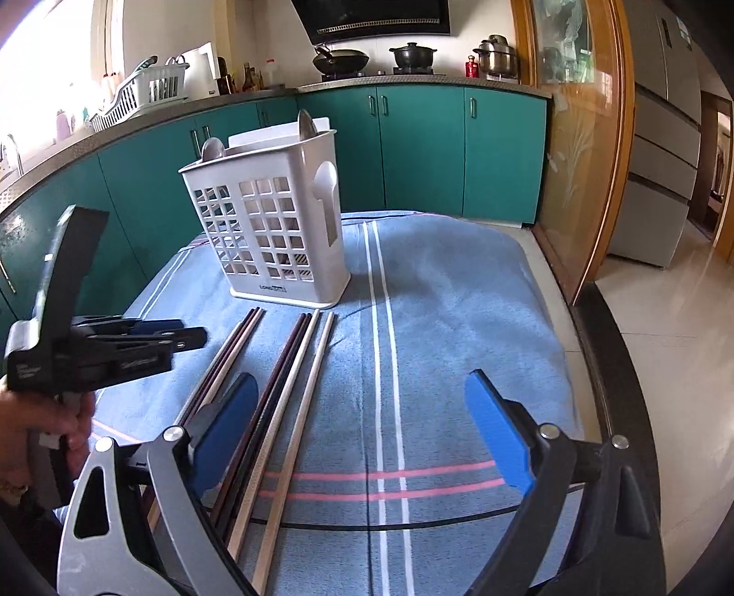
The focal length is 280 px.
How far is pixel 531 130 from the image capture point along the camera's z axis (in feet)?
3.30

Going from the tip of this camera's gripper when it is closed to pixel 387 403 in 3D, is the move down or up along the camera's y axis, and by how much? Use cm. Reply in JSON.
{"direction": "down", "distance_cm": 3.9}

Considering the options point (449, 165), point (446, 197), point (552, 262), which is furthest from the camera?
point (446, 197)

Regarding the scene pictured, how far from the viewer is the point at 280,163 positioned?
0.597 feet

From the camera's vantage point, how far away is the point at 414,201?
1444mm

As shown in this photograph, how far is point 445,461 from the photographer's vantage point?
0.15m

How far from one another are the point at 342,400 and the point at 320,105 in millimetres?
1464

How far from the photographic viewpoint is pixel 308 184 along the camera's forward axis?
198 mm

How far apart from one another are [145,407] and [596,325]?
4.067ft

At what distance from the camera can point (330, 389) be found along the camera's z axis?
8.12 inches

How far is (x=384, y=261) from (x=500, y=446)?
0.26 meters

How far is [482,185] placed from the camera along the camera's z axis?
1282 mm

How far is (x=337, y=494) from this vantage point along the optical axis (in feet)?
0.47

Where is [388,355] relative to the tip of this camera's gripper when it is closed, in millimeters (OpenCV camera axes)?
(20, 10, 95)

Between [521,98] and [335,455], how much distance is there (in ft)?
4.90

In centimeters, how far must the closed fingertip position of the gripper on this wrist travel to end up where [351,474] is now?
7.9

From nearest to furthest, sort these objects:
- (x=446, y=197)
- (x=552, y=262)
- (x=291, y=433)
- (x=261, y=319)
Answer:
(x=291, y=433)
(x=261, y=319)
(x=552, y=262)
(x=446, y=197)

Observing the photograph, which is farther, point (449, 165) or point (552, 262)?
point (449, 165)

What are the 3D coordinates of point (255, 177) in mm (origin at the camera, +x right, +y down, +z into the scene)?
(-84, -94, 195)

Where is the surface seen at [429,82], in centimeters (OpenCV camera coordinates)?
(31.0, -99.7, 100.0)

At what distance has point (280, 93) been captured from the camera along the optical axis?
3.397ft

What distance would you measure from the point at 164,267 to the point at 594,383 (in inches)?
44.55

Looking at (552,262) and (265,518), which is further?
(552,262)

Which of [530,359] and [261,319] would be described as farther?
[261,319]

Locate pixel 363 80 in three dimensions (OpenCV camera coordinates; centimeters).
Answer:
(0.4, -103.5, 105.1)

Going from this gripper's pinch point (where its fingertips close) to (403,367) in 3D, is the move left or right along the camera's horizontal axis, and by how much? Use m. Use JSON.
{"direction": "right", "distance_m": 0.030}

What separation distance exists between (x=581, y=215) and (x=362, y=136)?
3.550 feet
